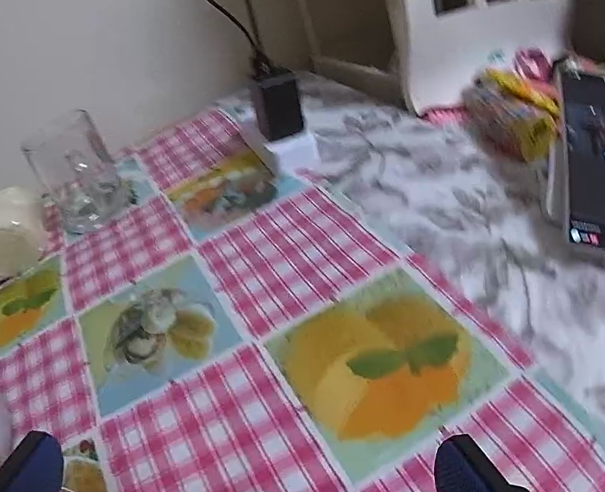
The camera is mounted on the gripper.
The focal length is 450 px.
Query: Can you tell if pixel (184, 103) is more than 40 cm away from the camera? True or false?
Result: true
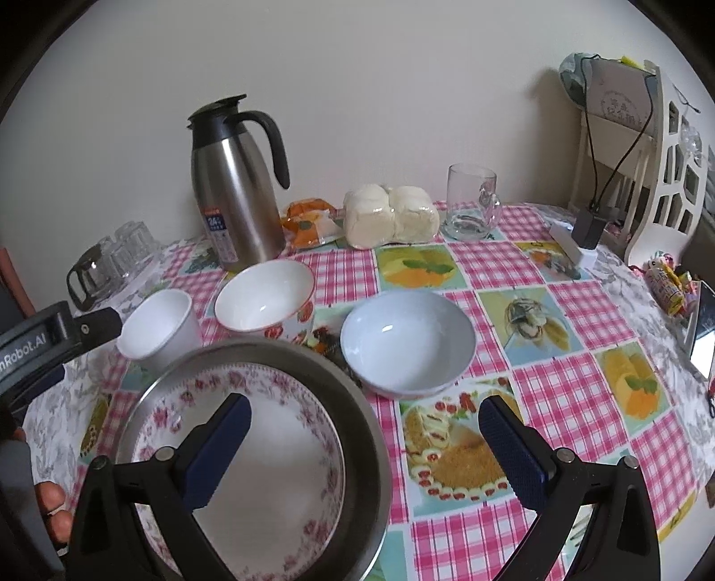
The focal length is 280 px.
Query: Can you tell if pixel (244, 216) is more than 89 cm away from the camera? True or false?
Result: false
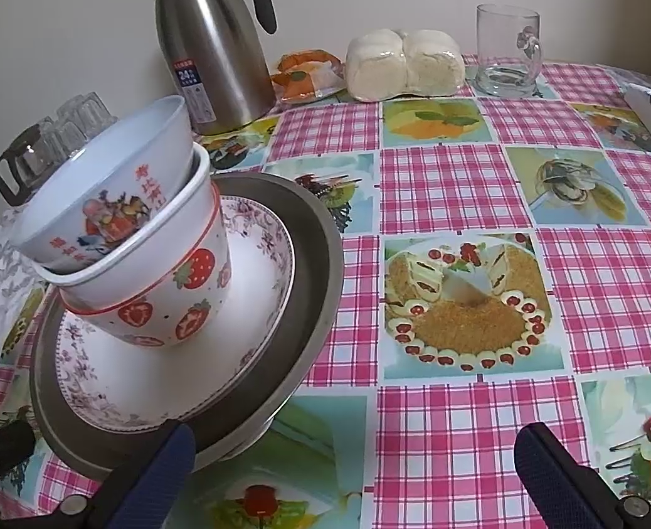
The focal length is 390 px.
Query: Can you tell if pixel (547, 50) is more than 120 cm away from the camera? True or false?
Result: false
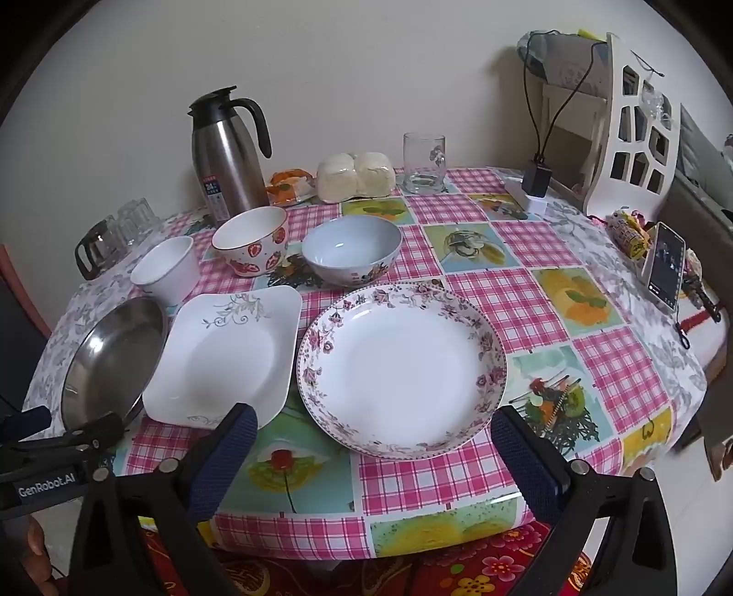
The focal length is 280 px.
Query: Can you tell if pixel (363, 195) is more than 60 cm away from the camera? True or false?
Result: false
